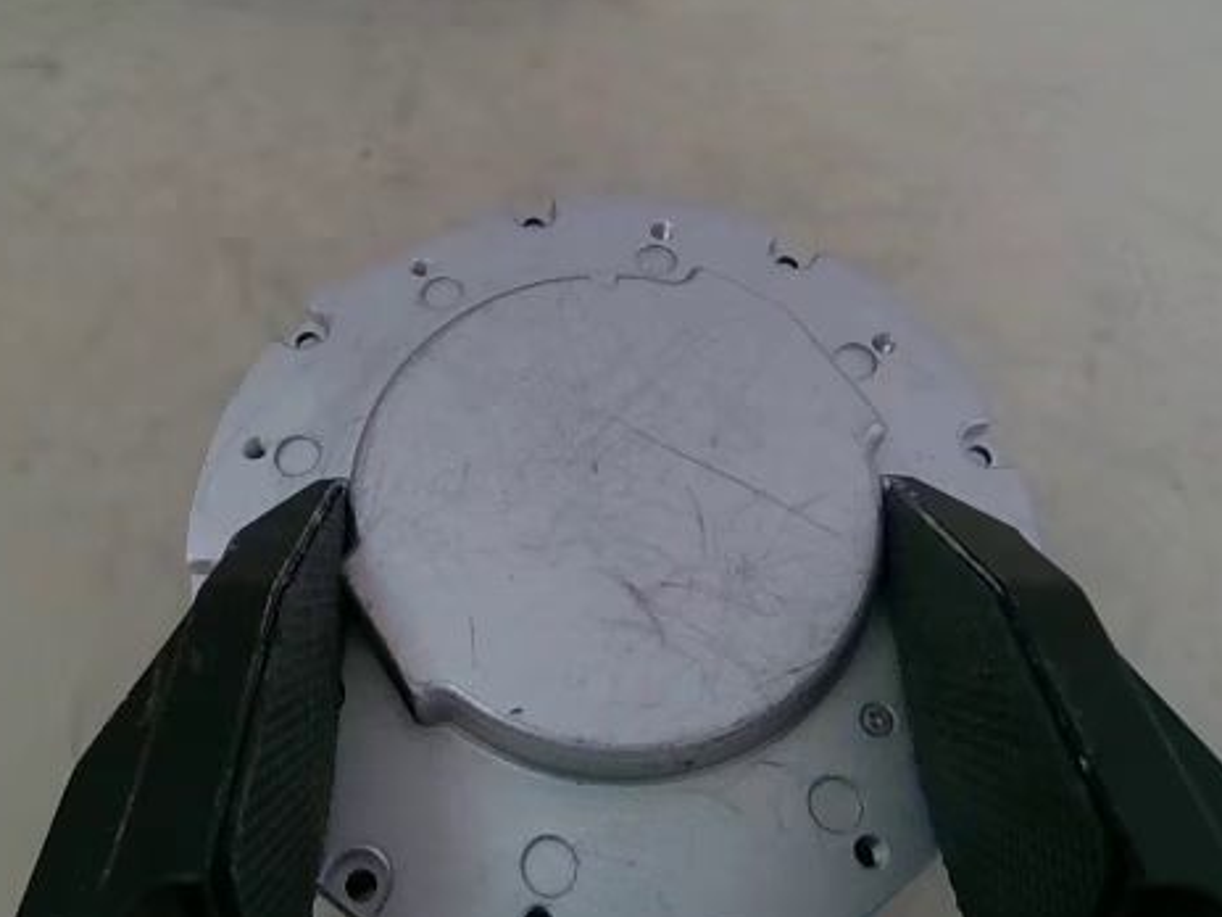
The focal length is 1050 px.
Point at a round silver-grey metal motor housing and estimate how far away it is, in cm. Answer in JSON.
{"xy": [614, 422], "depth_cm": 10.6}
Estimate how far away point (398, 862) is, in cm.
8.8
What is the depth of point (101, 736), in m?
0.07
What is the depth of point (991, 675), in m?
0.08
